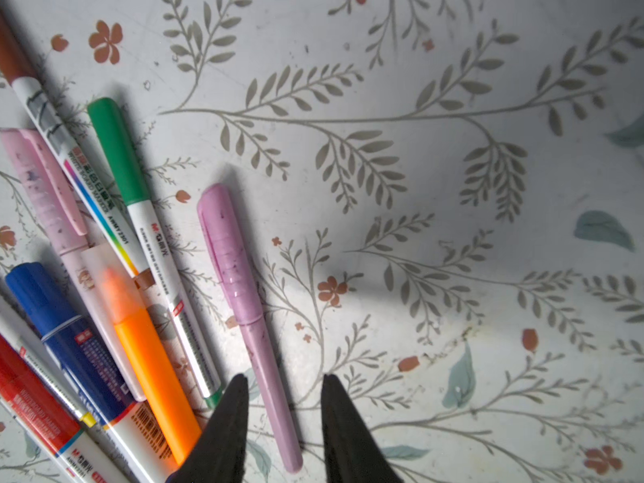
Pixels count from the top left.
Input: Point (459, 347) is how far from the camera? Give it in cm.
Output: From the viewpoint of this photo, point (459, 347) is 13.0 cm away.
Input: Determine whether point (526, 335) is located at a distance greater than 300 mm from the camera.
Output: No.
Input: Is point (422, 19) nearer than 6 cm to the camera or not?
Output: No.
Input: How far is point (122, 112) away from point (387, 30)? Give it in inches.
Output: The straight-line distance between point (122, 112) and point (387, 30) is 4.6 in.
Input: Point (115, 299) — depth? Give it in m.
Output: Along the camera's viewing axis, point (115, 299) is 0.117 m out.
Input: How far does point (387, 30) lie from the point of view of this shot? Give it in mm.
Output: In this image, the depth of point (387, 30) is roughly 104 mm.
